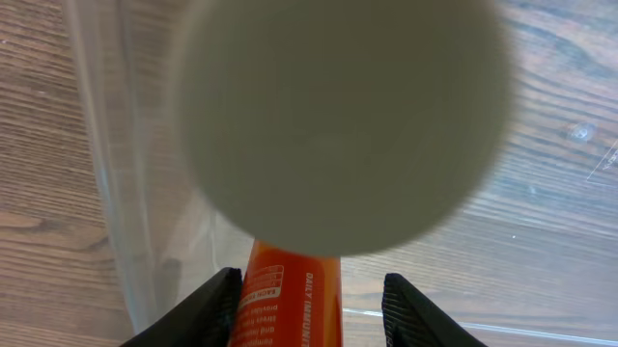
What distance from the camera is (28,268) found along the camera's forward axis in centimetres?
20.6

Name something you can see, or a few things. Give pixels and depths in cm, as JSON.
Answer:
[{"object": "container", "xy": [117, 193], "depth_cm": 17.1}, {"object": "orange bottle", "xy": [289, 299], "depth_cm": 7.5}]

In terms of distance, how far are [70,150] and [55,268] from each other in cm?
10.0

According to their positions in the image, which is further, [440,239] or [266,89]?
[440,239]

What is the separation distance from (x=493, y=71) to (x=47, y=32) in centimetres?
18.8

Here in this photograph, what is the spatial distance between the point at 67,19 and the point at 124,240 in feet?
0.403

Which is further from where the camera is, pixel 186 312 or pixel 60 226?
pixel 60 226

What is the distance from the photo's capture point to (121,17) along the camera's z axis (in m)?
0.125

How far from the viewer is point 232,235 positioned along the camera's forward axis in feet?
0.609

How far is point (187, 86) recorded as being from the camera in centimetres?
13.9

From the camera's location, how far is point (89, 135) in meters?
0.153

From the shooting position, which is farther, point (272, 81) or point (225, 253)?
point (225, 253)

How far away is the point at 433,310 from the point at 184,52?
130mm

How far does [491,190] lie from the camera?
0.164 metres

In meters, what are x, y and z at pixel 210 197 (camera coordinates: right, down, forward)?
(-0.054, 0.012, 0.171)

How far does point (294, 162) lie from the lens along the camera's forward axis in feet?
0.515

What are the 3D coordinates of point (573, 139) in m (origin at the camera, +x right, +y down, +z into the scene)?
(0.125, -0.017, 0.148)

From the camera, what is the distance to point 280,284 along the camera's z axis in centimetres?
7.9
